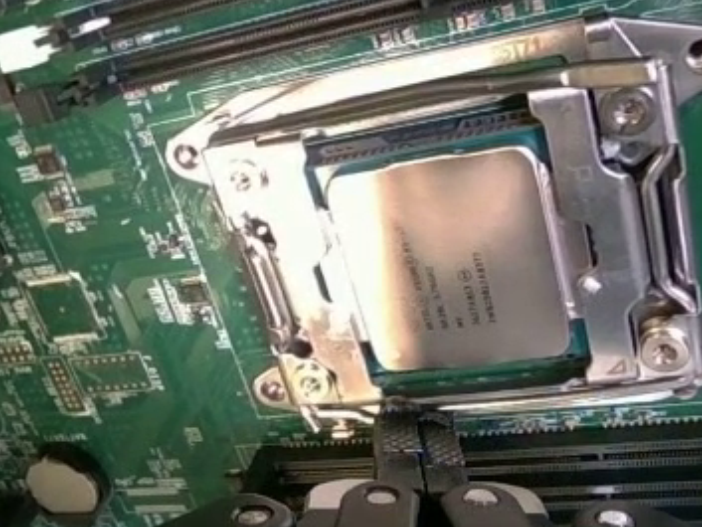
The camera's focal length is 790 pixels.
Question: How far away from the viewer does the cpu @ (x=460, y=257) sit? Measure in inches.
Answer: ~5.6 in

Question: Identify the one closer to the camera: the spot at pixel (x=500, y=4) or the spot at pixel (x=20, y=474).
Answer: the spot at pixel (x=500, y=4)

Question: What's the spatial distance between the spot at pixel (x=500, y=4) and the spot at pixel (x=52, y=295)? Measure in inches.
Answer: ~4.7 in

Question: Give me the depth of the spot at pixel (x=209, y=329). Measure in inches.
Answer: ~6.9 in

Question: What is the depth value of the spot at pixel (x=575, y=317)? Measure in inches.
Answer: ~5.7 in

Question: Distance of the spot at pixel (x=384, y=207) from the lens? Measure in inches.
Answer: ~5.6 in

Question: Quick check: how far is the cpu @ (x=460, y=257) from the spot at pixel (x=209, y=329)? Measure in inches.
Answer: ~2.5 in

